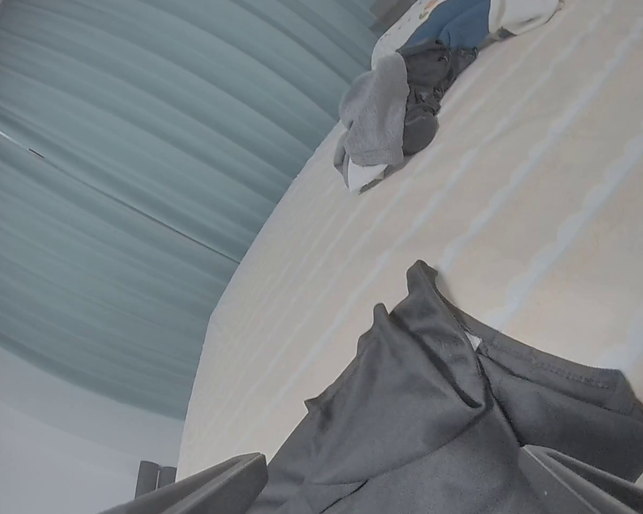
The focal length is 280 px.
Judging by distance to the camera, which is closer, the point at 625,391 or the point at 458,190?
the point at 625,391

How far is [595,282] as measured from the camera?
10.6 cm

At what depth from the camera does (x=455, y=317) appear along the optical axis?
17.5 cm

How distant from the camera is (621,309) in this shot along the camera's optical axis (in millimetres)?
86

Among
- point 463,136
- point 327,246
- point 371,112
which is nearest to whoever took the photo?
point 463,136

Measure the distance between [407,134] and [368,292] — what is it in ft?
0.756

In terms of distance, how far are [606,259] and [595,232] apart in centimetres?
2.1

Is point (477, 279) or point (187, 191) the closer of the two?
point (477, 279)

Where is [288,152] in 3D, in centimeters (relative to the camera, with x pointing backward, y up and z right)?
(-159.7, 59.2, -19.5)

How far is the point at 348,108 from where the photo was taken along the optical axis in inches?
18.06

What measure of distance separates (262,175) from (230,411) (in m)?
1.353

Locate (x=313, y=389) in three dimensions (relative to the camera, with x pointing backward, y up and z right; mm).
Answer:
(-295, -148, -13)

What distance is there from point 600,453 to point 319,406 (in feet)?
0.795

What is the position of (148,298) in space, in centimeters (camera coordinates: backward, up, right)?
(-180.7, -23.4, -119.9)

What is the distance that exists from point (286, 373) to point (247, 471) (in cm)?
31.8

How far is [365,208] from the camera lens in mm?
422

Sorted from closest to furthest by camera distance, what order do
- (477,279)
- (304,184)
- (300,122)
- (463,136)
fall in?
(477,279) < (463,136) < (304,184) < (300,122)

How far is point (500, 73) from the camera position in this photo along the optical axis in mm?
314

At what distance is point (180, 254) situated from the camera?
1725mm

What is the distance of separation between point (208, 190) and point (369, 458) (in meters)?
1.674

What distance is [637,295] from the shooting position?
0.082 metres

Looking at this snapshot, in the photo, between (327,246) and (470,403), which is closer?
(470,403)

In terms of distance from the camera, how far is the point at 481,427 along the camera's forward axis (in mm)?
109
